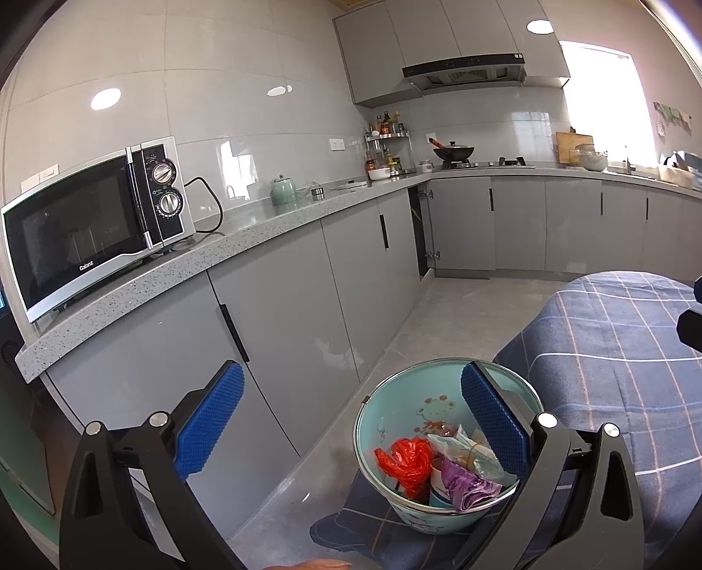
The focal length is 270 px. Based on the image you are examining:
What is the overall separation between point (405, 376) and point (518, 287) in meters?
1.628

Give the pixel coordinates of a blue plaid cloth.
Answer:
(622, 350)

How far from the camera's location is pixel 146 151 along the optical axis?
0.414 metres

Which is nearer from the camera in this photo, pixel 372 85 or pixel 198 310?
pixel 198 310

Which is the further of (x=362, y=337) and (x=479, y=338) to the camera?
(x=479, y=338)

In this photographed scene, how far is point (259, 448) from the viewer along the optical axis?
0.603 m

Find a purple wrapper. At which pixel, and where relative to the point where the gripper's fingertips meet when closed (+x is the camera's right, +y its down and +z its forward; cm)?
[467,487], offset (10.7, 14.8, 5.1)

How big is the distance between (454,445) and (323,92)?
2.081 metres

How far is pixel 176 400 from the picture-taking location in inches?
16.43

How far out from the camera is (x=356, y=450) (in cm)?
24.9

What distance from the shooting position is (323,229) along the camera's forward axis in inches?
31.10

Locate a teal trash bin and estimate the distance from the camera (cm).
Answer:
(395, 421), 35.4 cm

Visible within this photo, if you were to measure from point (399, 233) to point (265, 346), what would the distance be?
0.897 meters

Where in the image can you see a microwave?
(88, 223)

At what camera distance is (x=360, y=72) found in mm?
1709

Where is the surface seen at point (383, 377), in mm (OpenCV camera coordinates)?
(141, 396, 1150)

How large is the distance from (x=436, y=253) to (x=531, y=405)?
175.8 centimetres

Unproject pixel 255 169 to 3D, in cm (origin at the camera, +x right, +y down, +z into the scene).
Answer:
(-48.2, -60.1, 121.2)

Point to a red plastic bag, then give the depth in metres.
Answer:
[405,460], 0.304 metres

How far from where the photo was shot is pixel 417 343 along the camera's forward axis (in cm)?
132.8

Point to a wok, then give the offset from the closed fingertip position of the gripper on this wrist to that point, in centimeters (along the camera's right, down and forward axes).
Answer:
(454, 153), offset (73.8, -100.0, 154.1)

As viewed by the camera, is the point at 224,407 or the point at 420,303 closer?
the point at 224,407

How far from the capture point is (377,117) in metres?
2.101
